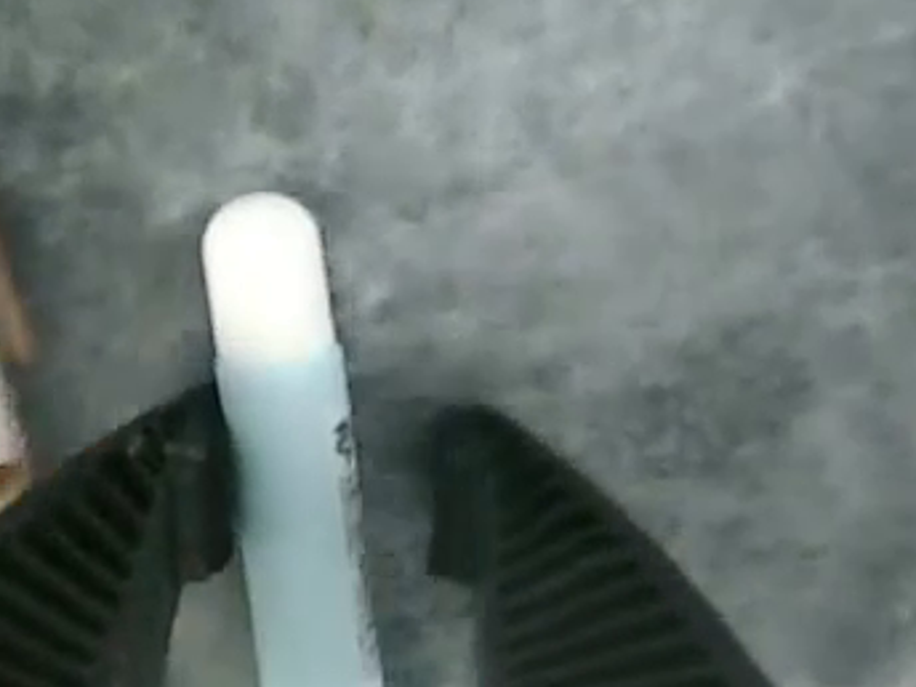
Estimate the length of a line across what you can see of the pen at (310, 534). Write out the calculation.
Real span ~ 1.2 cm
Opposite edges: (237, 544), (355, 529)
Span in pixels = sqrt((355 - 237)**2 + (544 - 529)**2) = 119 px
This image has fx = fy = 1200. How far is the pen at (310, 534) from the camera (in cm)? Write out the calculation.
Distance from the camera = focal length * real span / span in pixels = 1200 * 1.2 / 119 = 12.1 cm
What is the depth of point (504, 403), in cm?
11.8
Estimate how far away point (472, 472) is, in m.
0.111
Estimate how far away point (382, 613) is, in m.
0.126
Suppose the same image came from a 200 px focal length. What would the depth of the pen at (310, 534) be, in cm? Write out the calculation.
Distance from the camera = focal length * real span / span in pixels = 200 * 1.2 / 119 = 2.0 cm
